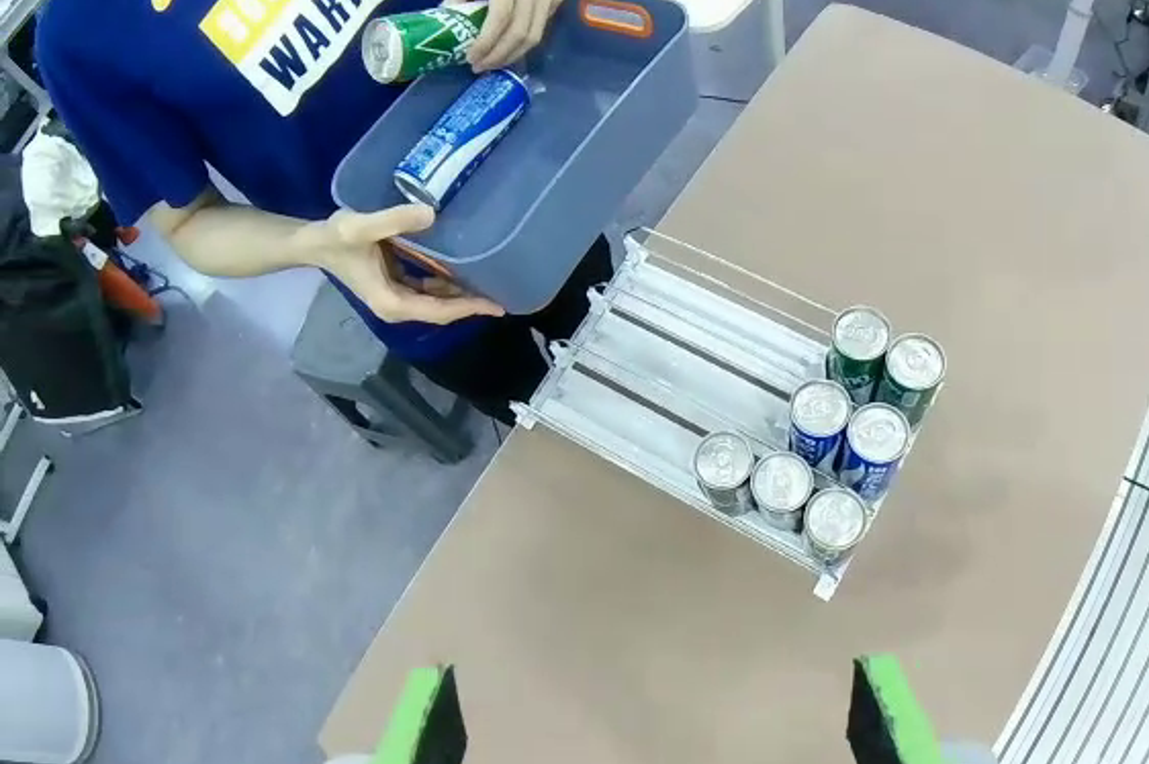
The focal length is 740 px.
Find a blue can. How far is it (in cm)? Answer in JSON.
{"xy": [820, 403], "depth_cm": 59.9}
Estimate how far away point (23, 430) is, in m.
2.08
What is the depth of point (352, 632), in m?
1.66
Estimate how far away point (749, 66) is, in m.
2.01
